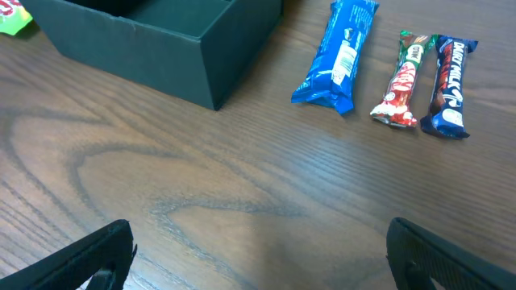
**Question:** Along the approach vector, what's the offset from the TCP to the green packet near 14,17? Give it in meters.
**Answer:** Around 0.275 meters to go.

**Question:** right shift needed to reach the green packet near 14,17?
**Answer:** No

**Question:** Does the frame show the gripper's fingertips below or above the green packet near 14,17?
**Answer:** The gripper's fingertips appear below the green packet near 14,17 in the frame.

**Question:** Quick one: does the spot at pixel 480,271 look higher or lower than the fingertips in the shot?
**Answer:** In the shot, the spot at pixel 480,271 appears lower than the fingertips.

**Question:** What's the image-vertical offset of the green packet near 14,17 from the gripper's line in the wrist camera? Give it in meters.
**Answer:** That's 0.080 meters up, gripper frame.

